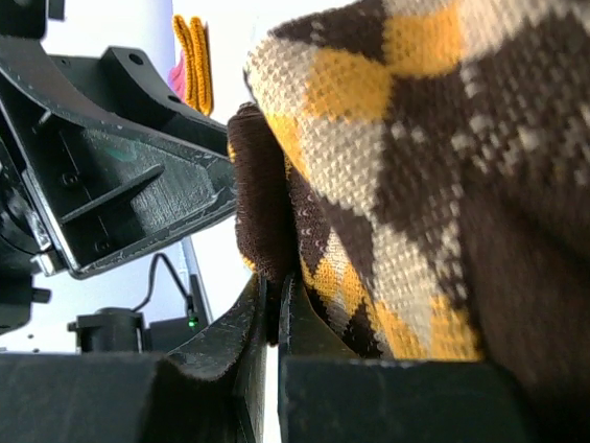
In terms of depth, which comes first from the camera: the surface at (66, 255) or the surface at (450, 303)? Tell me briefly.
It looks like the surface at (450, 303) is nearer.
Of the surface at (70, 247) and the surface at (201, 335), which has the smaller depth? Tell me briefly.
The surface at (201, 335) is closer to the camera.
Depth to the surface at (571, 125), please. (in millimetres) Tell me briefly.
52 millimetres.
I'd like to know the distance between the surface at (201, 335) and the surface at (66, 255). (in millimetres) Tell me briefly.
About 101 millimetres.
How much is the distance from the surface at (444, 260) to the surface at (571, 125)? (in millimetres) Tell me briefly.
Around 26 millimetres.
